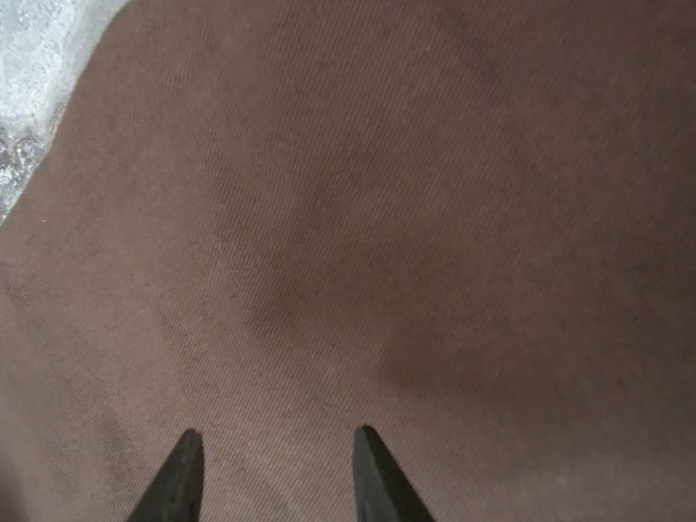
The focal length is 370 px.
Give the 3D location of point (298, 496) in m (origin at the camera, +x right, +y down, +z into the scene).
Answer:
(-0.018, 0.073, 0.128)

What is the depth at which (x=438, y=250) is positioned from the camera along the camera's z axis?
0.106 m

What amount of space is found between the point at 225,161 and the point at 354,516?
0.111 m

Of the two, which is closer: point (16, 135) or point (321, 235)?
point (321, 235)

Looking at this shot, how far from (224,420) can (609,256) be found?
0.388 ft

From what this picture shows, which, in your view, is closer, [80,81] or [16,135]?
[80,81]

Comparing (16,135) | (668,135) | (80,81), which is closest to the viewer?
(668,135)

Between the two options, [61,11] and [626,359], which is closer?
[626,359]

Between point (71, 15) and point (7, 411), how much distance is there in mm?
175

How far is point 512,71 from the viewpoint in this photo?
0.308 feet

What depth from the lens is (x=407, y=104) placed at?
10.0cm

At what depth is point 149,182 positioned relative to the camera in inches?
4.62

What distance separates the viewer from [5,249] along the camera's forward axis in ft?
0.456

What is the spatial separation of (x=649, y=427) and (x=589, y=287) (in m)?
0.032

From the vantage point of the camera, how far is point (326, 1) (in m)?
0.097

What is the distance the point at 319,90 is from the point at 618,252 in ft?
0.262

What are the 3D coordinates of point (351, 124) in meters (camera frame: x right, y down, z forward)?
(0.000, -0.035, 0.103)

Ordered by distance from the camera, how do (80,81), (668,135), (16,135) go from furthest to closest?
(16,135)
(80,81)
(668,135)

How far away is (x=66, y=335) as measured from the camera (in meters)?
0.141

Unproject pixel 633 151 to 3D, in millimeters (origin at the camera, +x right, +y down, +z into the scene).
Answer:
(59, -22, 92)

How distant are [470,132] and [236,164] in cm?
6.5

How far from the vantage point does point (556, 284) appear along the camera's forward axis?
0.101 metres

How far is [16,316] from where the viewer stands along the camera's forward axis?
0.145 metres
